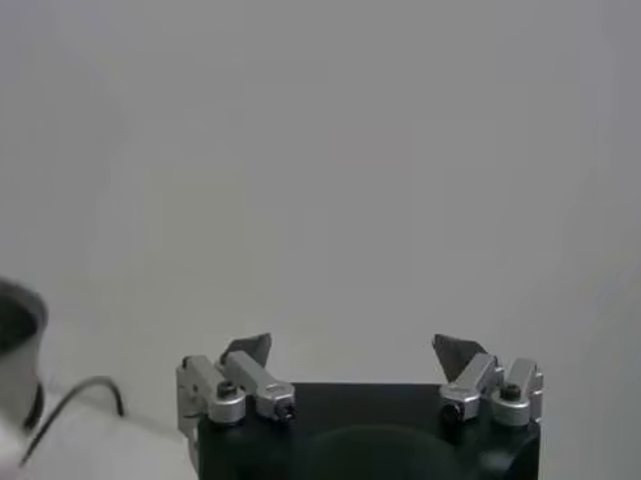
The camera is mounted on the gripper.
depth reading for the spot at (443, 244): 0.442 m
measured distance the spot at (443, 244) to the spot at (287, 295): 0.185 m
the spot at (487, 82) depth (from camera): 0.417 m
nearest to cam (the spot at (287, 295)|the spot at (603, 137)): The spot at (603, 137)
